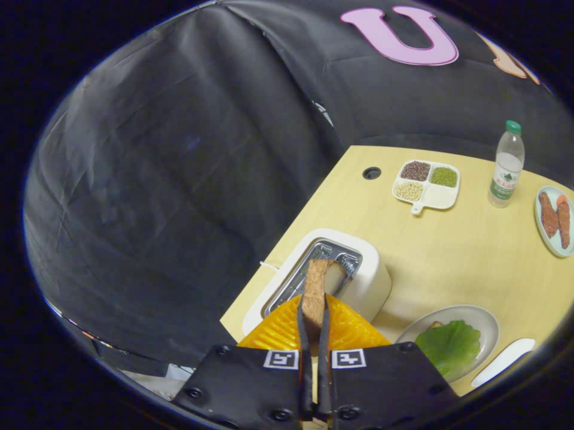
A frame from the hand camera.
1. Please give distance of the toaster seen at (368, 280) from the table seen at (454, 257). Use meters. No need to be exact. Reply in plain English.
0.24 metres or so.
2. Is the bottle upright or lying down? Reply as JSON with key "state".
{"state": "upright"}
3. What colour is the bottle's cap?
Green
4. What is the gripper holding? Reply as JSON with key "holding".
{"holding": "a brown piece that looks like a slice of bread"}
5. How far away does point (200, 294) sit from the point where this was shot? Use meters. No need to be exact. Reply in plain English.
Its depth is about 0.68 metres.
